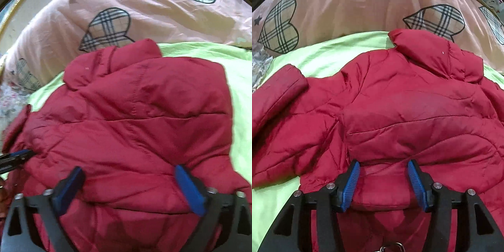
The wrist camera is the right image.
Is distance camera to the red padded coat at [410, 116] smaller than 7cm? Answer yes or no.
no
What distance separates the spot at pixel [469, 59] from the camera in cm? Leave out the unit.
20.8
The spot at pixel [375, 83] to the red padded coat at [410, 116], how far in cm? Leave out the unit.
9.0
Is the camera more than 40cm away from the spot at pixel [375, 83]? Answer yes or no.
no
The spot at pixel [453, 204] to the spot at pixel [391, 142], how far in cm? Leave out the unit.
7.4
